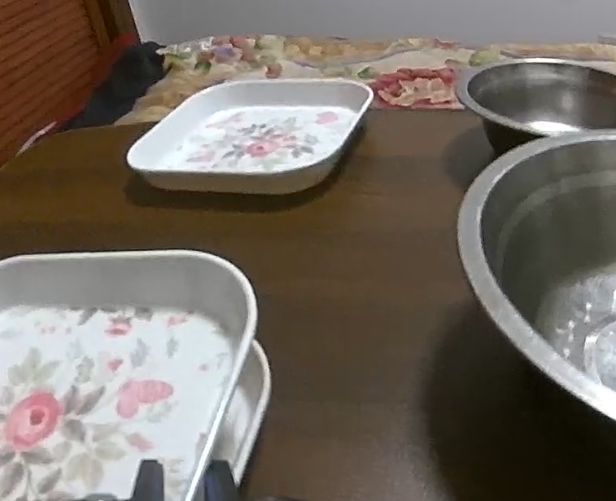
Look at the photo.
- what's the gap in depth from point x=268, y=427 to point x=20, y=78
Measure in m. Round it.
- 0.84 meters
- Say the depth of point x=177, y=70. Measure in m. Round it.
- 1.31 meters
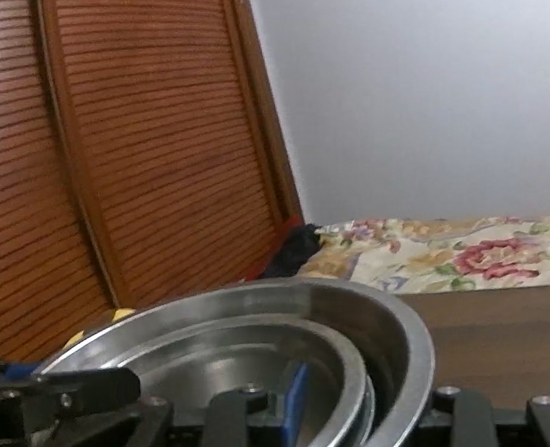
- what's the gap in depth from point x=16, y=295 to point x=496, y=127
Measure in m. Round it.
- 1.10 meters
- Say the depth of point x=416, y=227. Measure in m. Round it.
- 1.47 meters
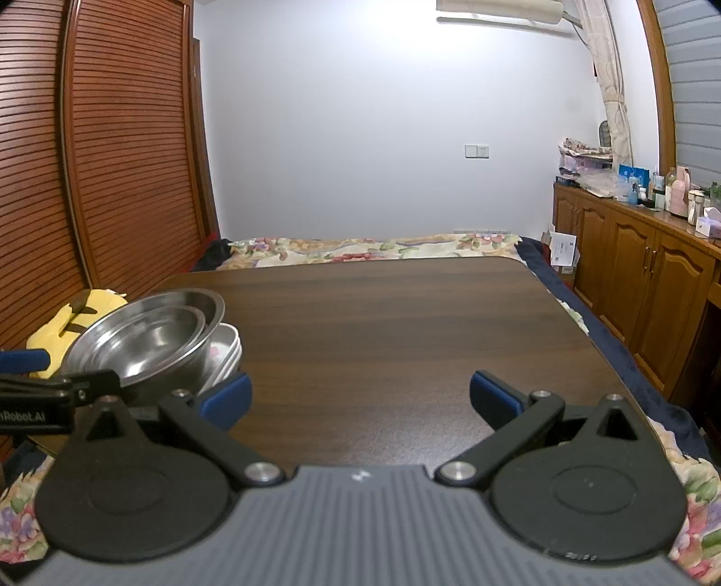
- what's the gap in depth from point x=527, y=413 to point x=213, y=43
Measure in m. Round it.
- 1.73 meters
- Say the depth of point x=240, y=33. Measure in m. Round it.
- 1.77 meters
